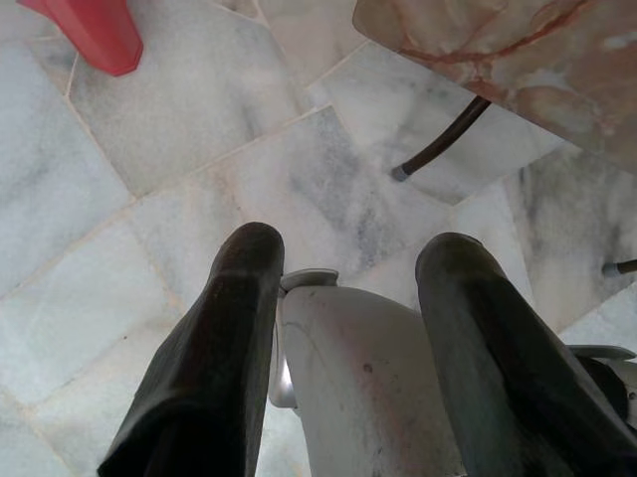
Tell me the distance from the viewpoint to the spot at [128, 94]. Give it in millimetres.
586 mm
Tell me the distance from the viewpoint to the spot at [110, 386]. Give it in millimetres.
595 mm
Tell me the distance from the viewpoint to the spot at [383, 195]. Give it in millimetres.
674 mm
Tell me the distance from the viewpoint to the spot at [29, 154]. Give it in millimetres.
561 mm
Tell me the distance from the viewpoint to the spot at [118, 75]. Give it in millimetres.
576 mm
